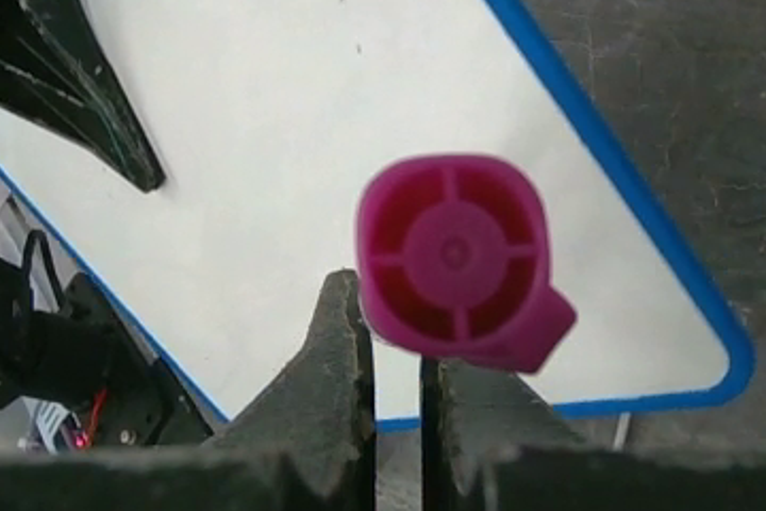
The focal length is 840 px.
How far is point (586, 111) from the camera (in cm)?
19.3
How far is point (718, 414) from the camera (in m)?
0.36
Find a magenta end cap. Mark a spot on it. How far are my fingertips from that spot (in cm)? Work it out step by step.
Where the fingertips would meet: at (400, 293), depth ≈ 14.9 cm
Magenta end cap: at (452, 233), depth ≈ 8.0 cm
Ahead = object depth − fingertip depth = 8.0 − 14.9 = -6.9 cm
Right of the fingertips ≈ 0.6 cm
Down from the fingertips ≈ -1.4 cm
Straight-line distance = √(ahead² + right² + down²) = √((-6.9)² + 0.6² + (-1.4)²) = 7.1 cm
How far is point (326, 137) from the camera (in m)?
0.24
